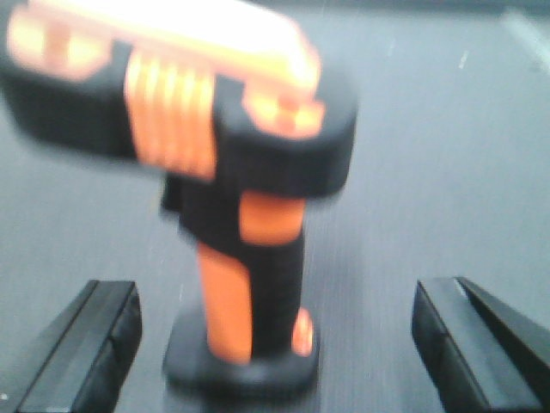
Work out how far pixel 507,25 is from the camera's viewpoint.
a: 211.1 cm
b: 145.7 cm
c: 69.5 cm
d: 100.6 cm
c

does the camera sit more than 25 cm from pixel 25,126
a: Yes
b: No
b

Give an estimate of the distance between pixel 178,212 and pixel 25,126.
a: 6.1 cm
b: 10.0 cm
a

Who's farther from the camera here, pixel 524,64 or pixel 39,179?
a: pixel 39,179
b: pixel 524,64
b

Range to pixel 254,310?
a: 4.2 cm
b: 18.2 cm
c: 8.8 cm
b

